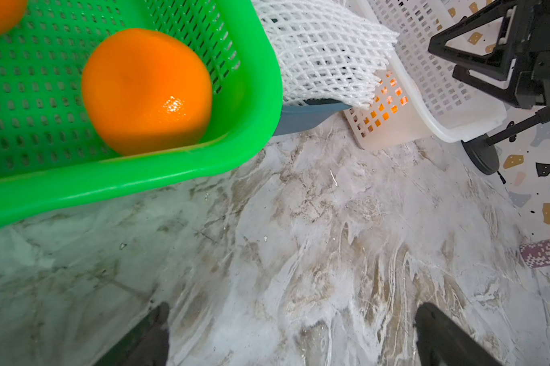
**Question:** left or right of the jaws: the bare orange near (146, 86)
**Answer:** Left

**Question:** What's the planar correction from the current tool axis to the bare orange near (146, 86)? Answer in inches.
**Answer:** 3.0 in to the left, then 2.3 in up

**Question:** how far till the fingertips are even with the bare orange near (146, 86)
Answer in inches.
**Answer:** 3.3 in

